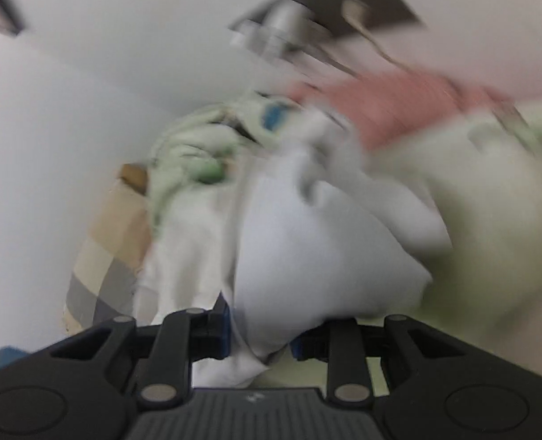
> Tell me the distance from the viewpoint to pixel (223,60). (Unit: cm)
The picture puts pixel (223,60) at a depth of 58.6 centimetres.
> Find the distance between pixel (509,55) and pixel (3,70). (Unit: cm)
Pixel (3,70) lies at a distance from pixel (509,55) of about 156.7 centimetres.
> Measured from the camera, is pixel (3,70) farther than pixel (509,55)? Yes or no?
Yes
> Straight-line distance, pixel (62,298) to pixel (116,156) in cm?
The straight-line distance between pixel (62,298) and pixel (116,156) is 69.4 centimetres.
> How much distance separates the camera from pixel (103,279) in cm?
Looking through the camera, pixel (103,279) is about 109.9 centimetres away.
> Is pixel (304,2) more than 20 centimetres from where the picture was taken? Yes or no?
Yes
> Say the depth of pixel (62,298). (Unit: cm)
The estimated depth of pixel (62,298) from the camera is 125.7 centimetres.
